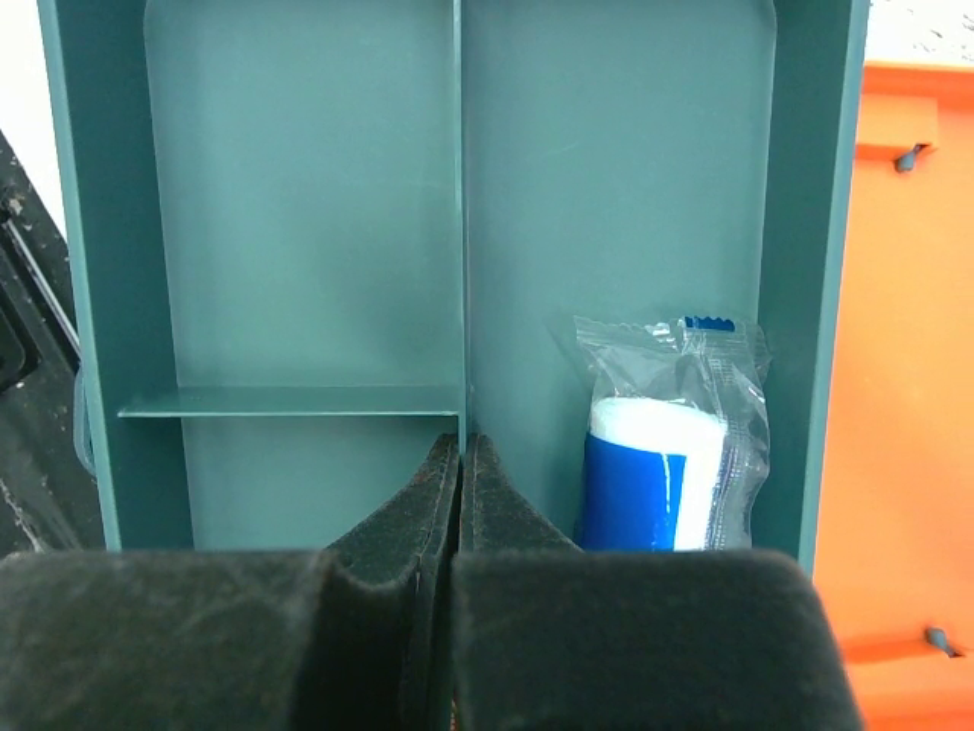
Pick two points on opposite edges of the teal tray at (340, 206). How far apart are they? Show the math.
Actual size ~ 15.0 cm
Edges: (75, 280), (837, 280)
Size in pixels = 837 - 75 = 762 px
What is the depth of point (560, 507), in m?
0.15
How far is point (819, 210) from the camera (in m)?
0.12
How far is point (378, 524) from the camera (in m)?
0.09
